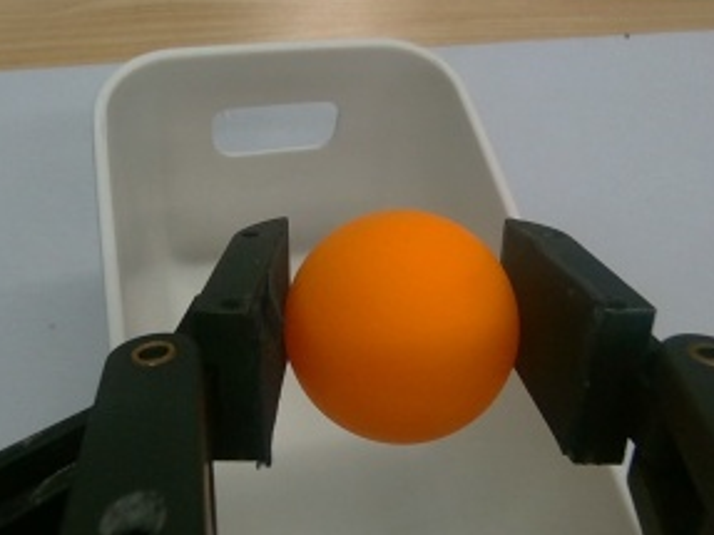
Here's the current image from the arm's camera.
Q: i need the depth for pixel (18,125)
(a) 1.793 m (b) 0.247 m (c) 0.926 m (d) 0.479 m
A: (b)
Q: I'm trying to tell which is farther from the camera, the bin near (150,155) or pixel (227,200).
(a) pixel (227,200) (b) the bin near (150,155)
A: (a)
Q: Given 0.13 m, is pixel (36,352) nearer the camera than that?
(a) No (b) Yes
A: (a)
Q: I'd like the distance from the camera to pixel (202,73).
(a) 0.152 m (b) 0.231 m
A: (a)
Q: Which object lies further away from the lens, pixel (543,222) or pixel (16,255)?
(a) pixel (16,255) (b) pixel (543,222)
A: (b)
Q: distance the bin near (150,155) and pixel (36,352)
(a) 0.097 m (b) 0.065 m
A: (a)
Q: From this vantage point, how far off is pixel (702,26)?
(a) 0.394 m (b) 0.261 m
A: (a)
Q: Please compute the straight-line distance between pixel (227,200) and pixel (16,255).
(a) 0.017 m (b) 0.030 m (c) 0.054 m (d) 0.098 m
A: (d)
